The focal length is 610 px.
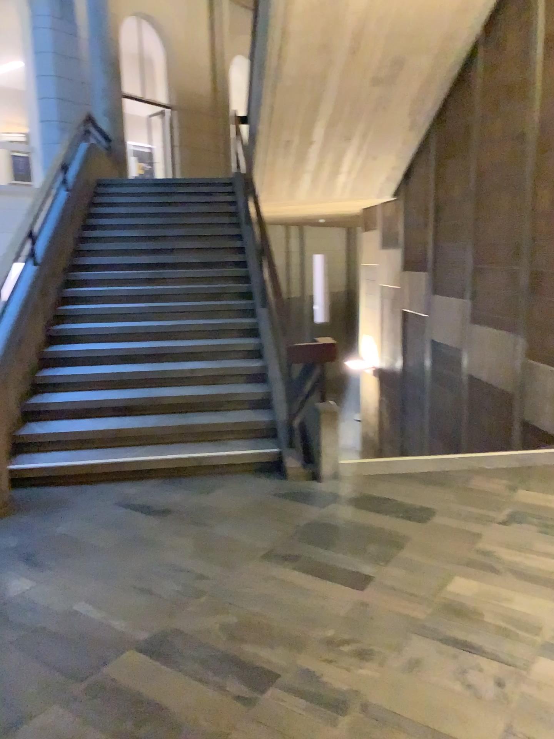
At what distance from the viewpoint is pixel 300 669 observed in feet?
7.48

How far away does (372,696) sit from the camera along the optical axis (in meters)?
2.14

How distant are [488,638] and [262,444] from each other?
7.81 feet

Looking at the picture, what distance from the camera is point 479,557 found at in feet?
10.0

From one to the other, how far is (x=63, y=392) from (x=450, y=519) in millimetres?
3105

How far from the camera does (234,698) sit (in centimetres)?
215

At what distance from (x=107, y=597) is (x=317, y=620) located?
3.17 ft

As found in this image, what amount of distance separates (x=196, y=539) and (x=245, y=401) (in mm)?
1756

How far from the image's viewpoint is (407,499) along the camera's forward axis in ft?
12.5

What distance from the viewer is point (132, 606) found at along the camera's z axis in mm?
2717

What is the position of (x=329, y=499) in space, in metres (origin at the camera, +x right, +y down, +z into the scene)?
(0.33, 0.87, 3.86)

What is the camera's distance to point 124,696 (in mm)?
2166

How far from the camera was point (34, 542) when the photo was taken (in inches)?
132

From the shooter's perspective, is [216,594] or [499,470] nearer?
[216,594]

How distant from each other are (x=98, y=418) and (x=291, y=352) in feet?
5.36

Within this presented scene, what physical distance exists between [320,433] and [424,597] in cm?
161

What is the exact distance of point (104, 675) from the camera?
2271 millimetres

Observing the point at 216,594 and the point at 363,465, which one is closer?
the point at 216,594

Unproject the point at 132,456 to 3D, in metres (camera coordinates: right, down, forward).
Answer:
(-1.02, 0.67, 4.36)

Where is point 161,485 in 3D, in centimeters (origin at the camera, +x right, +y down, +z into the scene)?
(-77, 84, 416)
